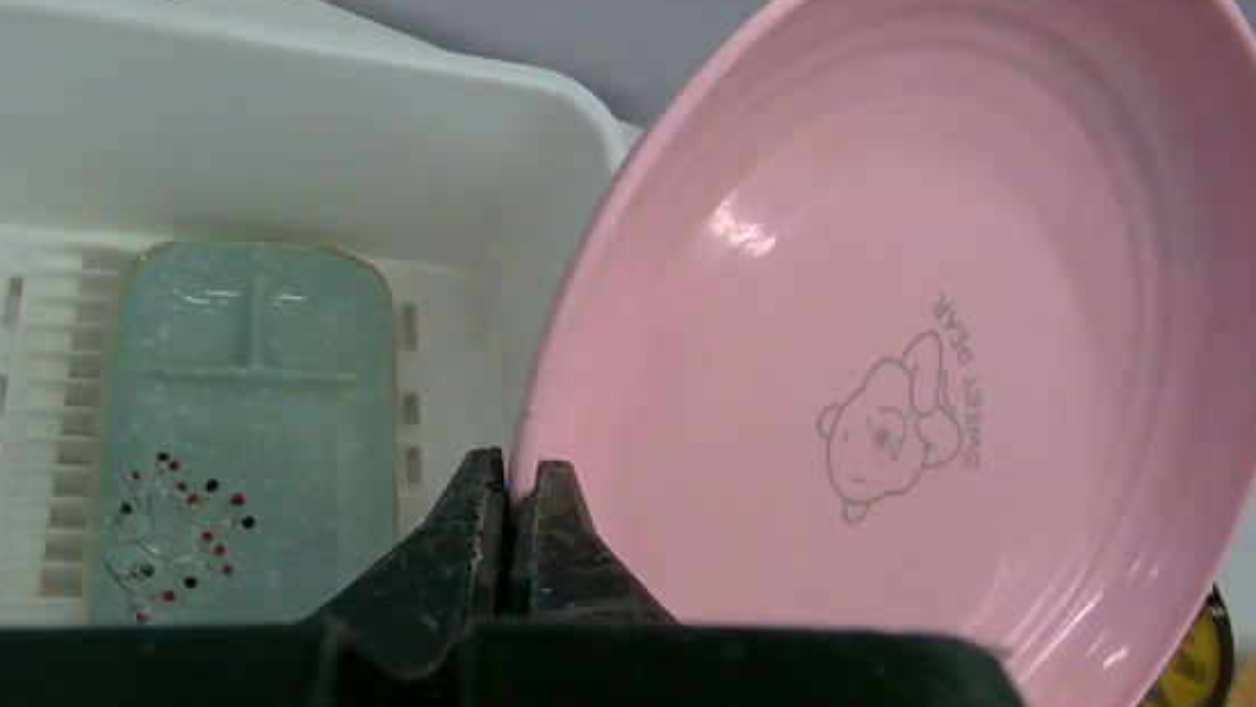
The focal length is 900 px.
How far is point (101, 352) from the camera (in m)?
0.436
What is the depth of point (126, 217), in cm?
44.7
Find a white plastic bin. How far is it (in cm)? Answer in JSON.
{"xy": [35, 131], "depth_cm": 38.4}
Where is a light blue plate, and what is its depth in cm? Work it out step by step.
Pixel: (247, 454)
Edge pixels: (103, 433), (393, 433)
Apparent size = 393 - 103 = 290 px
True size ≈ 13.4 cm
Depth = focal length * true size / apparent size = 900 * 13.4 / 290 = 41.6 cm
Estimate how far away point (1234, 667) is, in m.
0.627
